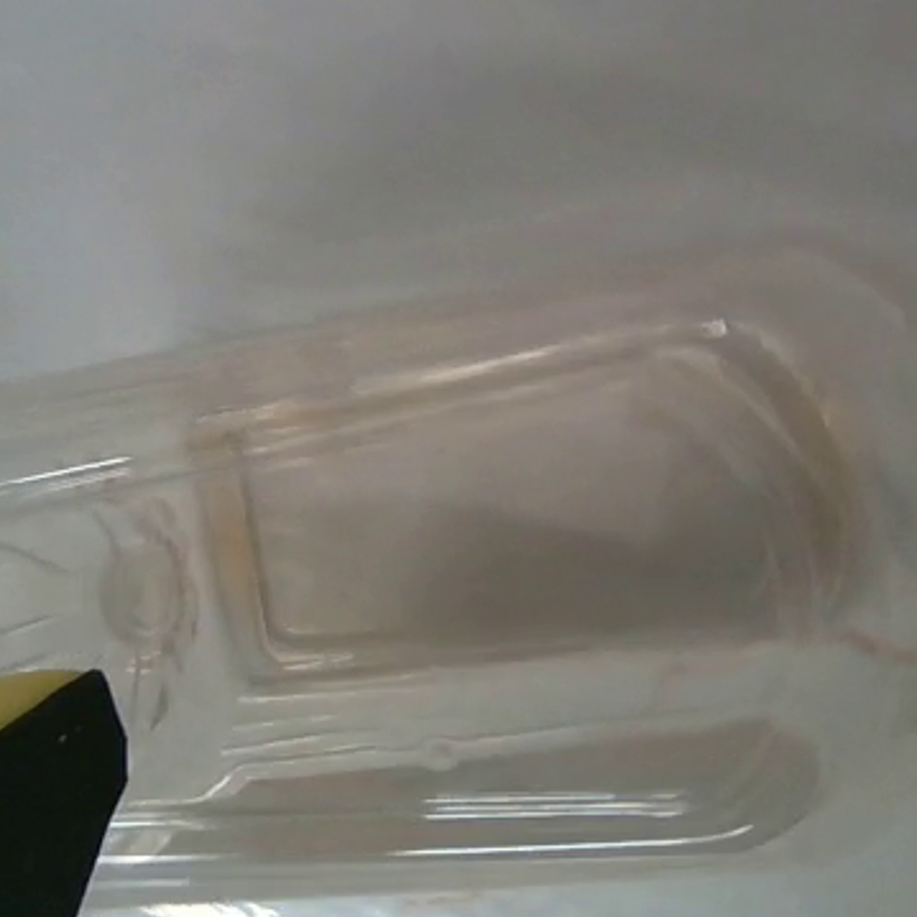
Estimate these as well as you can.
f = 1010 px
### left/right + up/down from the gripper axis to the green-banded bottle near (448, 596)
0.9 inches to the left / 0.9 inches down

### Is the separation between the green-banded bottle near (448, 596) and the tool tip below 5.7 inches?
Yes

